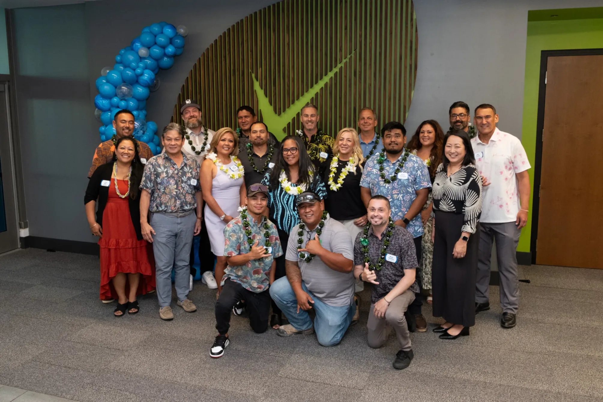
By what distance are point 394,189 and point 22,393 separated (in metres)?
2.84

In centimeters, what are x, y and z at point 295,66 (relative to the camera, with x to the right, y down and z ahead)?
(-6, -142, 541)

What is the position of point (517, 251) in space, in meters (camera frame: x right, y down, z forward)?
(2.44, 0.57, 5.77)

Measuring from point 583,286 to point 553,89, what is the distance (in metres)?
2.07

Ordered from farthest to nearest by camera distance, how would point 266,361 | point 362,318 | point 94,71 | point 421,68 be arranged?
point 94,71, point 421,68, point 362,318, point 266,361

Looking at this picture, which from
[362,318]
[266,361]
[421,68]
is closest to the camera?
[266,361]

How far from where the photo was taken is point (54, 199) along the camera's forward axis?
6.55 metres

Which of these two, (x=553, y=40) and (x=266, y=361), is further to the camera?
(x=553, y=40)

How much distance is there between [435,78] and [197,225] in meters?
2.69

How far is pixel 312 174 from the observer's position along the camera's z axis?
13.1 feet

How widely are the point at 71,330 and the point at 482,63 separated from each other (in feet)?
14.1

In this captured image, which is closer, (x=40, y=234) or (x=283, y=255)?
(x=283, y=255)

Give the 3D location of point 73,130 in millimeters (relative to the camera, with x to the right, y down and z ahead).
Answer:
(-2796, -865, 6293)

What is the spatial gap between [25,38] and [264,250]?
4811mm

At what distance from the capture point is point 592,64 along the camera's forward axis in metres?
5.31

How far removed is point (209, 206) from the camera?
427 centimetres

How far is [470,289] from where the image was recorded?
366cm

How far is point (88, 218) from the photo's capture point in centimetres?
426

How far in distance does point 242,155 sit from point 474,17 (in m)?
2.56

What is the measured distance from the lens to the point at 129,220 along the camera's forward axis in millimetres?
4266

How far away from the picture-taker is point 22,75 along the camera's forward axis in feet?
21.1

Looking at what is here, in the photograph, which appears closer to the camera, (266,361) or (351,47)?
(266,361)

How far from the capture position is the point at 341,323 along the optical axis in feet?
12.0
